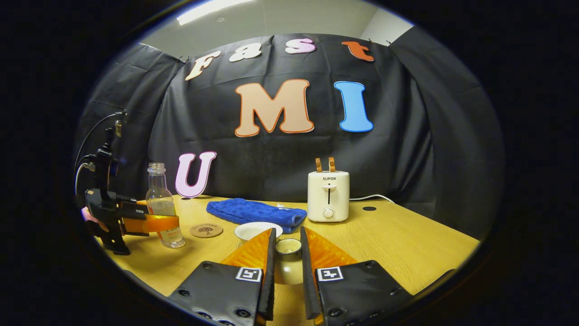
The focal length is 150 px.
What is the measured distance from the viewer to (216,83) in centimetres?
71.2

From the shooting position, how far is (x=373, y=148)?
0.594m

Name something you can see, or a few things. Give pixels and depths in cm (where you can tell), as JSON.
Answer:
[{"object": "white toaster", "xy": [328, 195], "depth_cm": 40.5}, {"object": "bottle", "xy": [162, 210]}, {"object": "teacup lid", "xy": [288, 248], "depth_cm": 11.5}, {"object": "blue cloth", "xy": [251, 212], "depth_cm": 45.1}, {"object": "table", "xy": [407, 244]}, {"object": "round coaster", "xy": [206, 230], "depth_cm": 31.4}]

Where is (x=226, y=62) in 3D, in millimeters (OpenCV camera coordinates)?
(-449, -836, 708)

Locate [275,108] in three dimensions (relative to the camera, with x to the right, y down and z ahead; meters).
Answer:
(-0.074, -0.328, 0.671)

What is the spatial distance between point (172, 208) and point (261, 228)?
197 millimetres

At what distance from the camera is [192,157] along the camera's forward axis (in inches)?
28.88

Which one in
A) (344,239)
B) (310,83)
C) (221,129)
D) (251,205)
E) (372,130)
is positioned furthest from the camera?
(221,129)

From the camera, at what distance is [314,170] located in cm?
69.1

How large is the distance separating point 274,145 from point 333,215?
45.7cm

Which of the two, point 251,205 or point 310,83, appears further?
point 310,83

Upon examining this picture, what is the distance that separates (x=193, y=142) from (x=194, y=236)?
0.686 meters

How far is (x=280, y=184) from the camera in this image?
2.379 ft

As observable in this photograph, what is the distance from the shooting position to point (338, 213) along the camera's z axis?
1.305ft

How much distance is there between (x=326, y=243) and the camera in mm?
104

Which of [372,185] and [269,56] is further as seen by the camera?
[269,56]

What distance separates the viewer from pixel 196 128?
0.738 metres

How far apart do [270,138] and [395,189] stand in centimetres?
68.1
